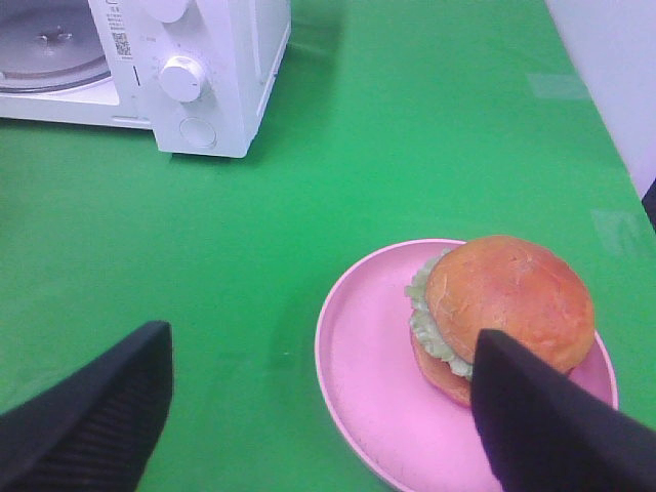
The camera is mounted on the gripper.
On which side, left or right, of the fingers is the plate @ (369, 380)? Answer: right
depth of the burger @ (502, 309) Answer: 31.2 cm
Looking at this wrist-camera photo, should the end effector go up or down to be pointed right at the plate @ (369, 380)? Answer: down
